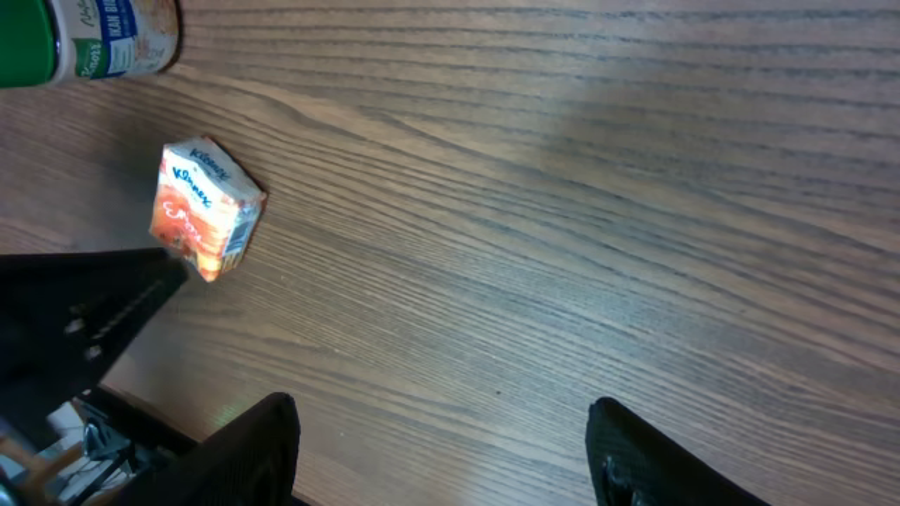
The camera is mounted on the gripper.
[request] Which is horizontally closer to the right edge of the image, the orange packet @ (207, 205) or the jar?
(1) the orange packet
(2) the jar
[reply] 1
[request] If the arm must grab whichever item is horizontally nearer the left edge of the image, which does it take, the jar or the orange packet @ (207, 205)?
(1) the orange packet
(2) the jar
[reply] 2
